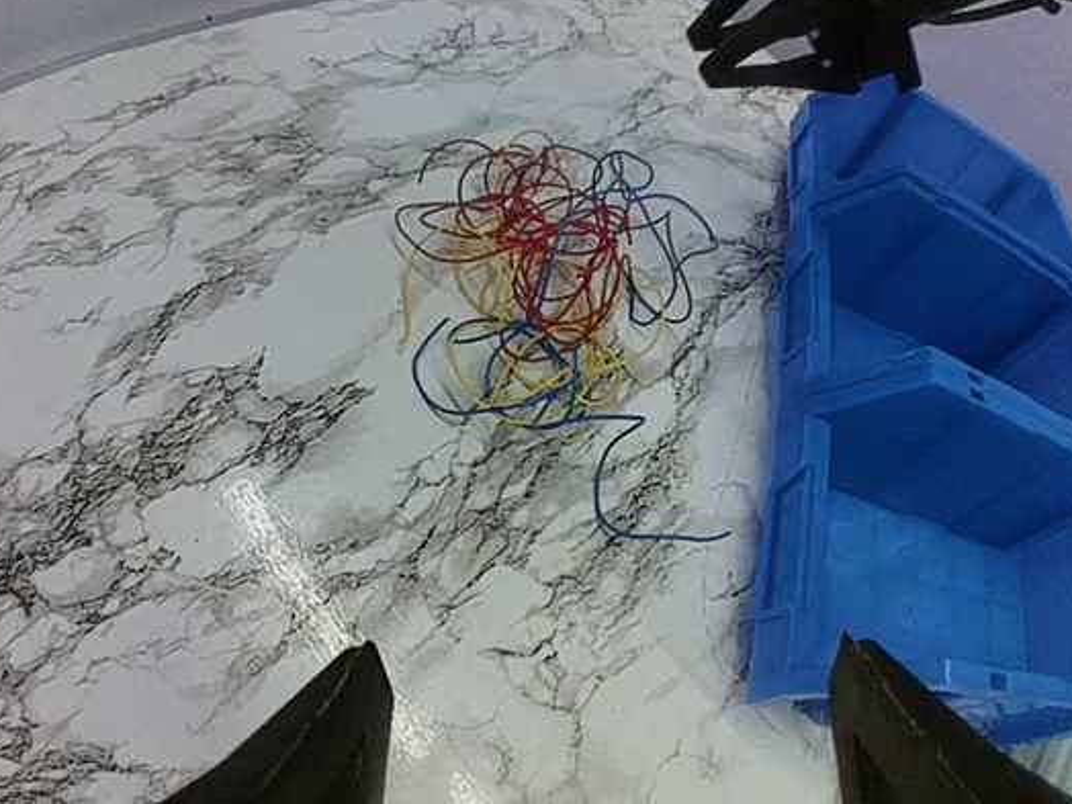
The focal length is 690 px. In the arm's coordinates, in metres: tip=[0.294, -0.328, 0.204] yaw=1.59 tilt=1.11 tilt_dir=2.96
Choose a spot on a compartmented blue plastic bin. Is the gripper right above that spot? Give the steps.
Compartmented blue plastic bin: pixel (962, 516)
Spot straight below the gripper: (432, 734)
Error right in the picture ~ 0.300 m
Error up in the picture ~ 0.118 m
Picture right, in the arm's axes = (cos(yaw), sin(yaw)) = (cos(1.59), sin(1.59)) = (-0.019, 1.000)
Picture up, in the arm's axes = (-sin(yaw), cos(yaw)) = (-1.000, -0.019)
Move = error right * picture right + error up * picture up = 0.300 * (-0.019, 1.000) + 0.118 * (-1.000, -0.019) = (-0.124, 0.298) m
New position = tip + move = (0.294, -0.328) + (-0.124, 0.298) = (0.170, -0.030) m
Distance to move = sqrt((-0.124)**2 + 0.298**2) = 0.323 m
Lined up (within 0.02 m)? 0.323 >= 0.02, so no
